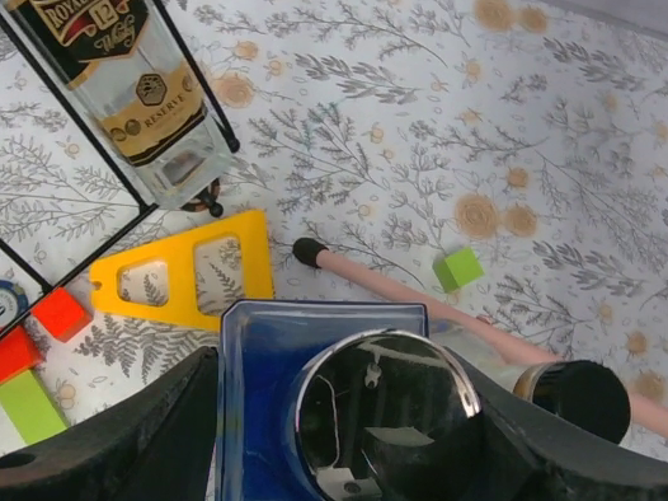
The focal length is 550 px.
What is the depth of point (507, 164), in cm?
47.5
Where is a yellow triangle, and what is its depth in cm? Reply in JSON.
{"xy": [170, 249], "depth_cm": 38.7}
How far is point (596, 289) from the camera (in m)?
0.467
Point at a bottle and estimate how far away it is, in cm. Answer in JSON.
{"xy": [92, 24], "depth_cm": 29.0}
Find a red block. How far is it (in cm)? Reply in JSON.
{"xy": [62, 315], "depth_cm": 35.6}
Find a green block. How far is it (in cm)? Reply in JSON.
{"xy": [32, 411], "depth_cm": 35.2}
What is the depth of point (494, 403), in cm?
10.0
